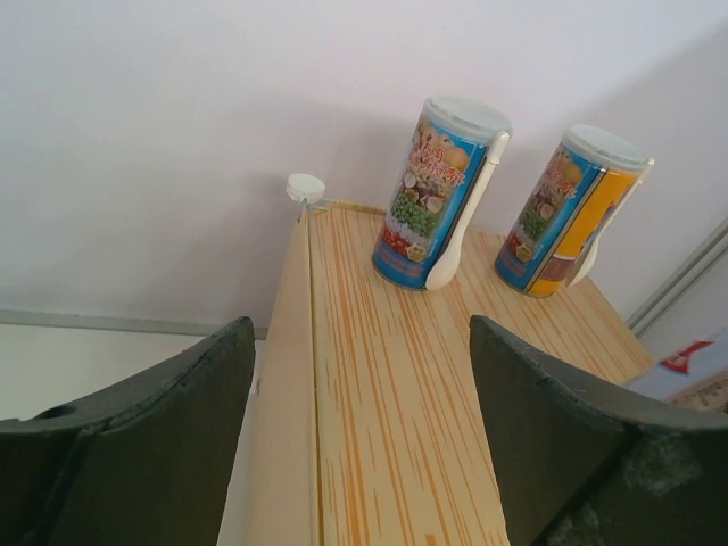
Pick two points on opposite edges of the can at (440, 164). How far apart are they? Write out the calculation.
True size ≈ 15.0 cm
Edges: (381, 273), (476, 101)
Apparent size = √((476 - 381)² + (273 - 101)²) = 196 px
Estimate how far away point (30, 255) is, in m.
0.533
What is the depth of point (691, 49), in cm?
52.2
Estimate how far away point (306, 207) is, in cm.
40.5
